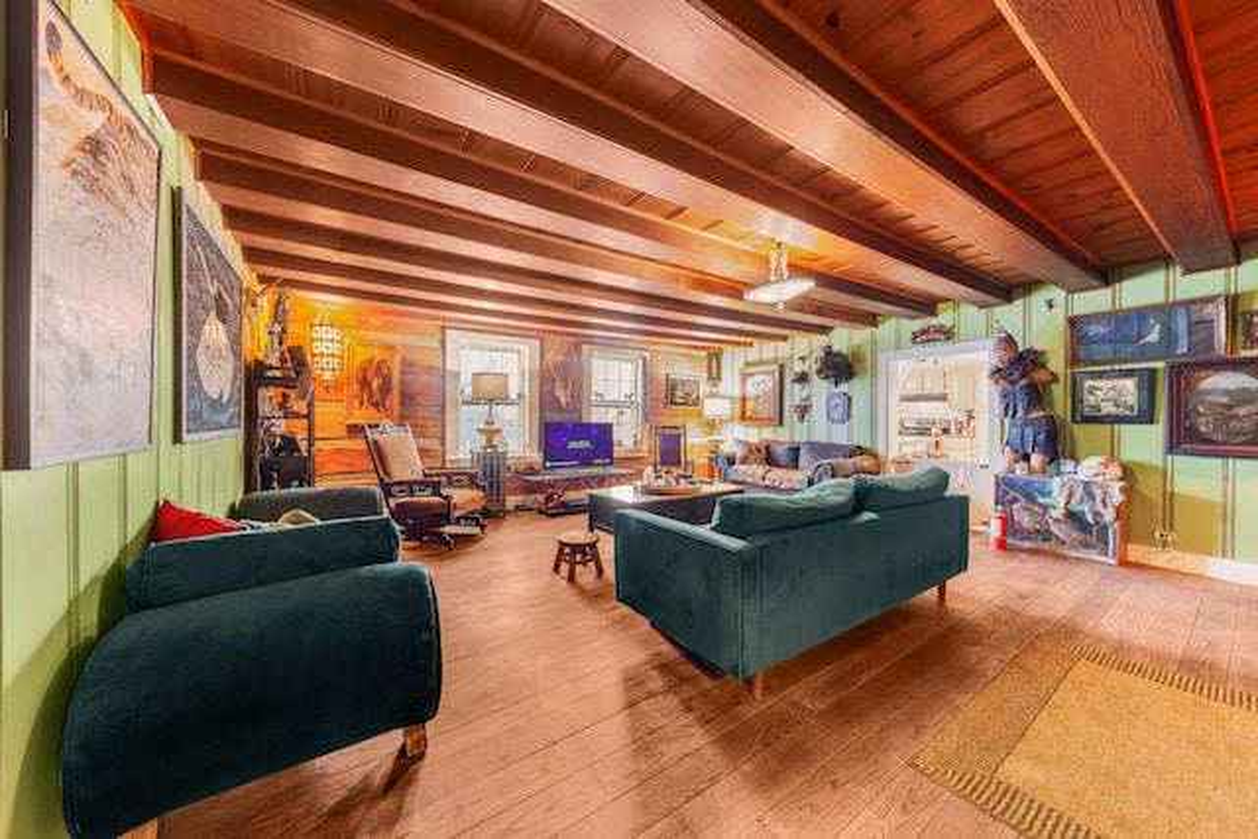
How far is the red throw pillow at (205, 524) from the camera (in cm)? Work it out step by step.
Edge pixels: (150, 539), (247, 526)
True size ≈ 34.2 cm
Size in pixels = √((247 - 150)² + (539 - 526)²) = 98 px
Focal length ≈ 460 px
Distance = focal length × true size / size in pixels = 460 × 34.2 / 98 = 160.5 cm
